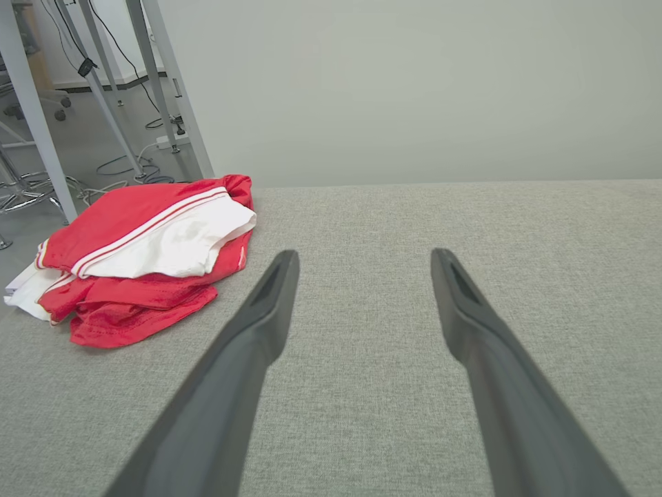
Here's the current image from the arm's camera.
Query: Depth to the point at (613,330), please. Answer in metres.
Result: 0.234
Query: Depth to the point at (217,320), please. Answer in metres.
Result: 0.286
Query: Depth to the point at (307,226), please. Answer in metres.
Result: 0.377
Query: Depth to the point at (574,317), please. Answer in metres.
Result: 0.247
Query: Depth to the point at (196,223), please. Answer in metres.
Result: 0.325
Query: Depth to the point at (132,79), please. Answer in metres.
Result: 2.747
